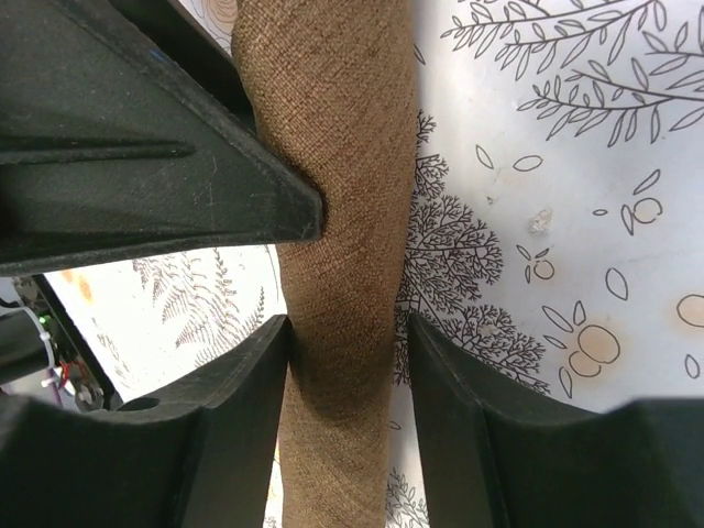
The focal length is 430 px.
### Distance between the napkin seen at (341, 220) and the spot at pixel (472, 169) please
In centimetres, please.
About 4.2 cm, straight-line.

### Work out how far the napkin seen at (341, 220) is from the camera's viewpoint. In centimetres, please.
Somewhere near 11.5 cm.

### How far is the spot at pixel (480, 287) located from the spot at pixel (364, 204) in centimetres?
Somewhere around 4.7 cm.

### Report the depth value at the spot at pixel (480, 287). In centimetres, please.
13.4 cm.

### Depth reading at the spot at pixel (604, 231) in centimetres?
Its depth is about 10.8 cm.

### I want to know how far the spot at pixel (619, 259) is from the spot at pixel (114, 131). In centimetres, please.
I'd say 12.1 cm.

### Does the spot at pixel (114, 131) fall at a range of less than 4.6 cm from the camera?
No.

